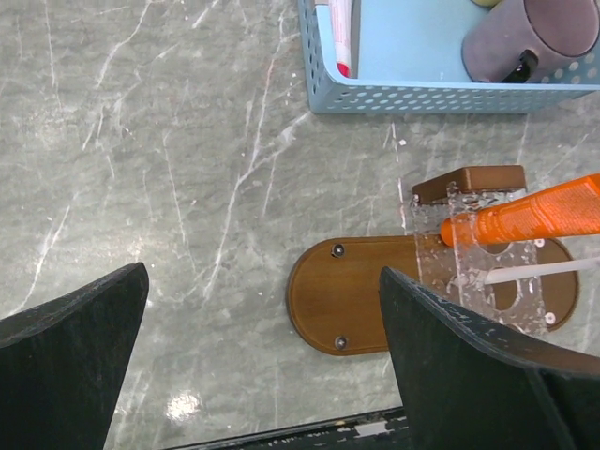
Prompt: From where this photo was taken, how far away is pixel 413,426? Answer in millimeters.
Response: The depth of pixel 413,426 is 114 mm.

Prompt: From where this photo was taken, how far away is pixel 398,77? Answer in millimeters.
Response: The depth of pixel 398,77 is 421 mm.

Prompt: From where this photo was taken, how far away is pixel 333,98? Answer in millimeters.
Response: The depth of pixel 333,98 is 352 mm.

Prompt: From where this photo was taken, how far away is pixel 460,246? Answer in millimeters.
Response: The depth of pixel 460,246 is 325 mm.

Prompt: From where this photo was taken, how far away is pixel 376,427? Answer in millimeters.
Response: The depth of pixel 376,427 is 373 mm.

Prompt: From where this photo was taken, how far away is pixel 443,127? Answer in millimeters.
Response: The depth of pixel 443,127 is 434 mm.

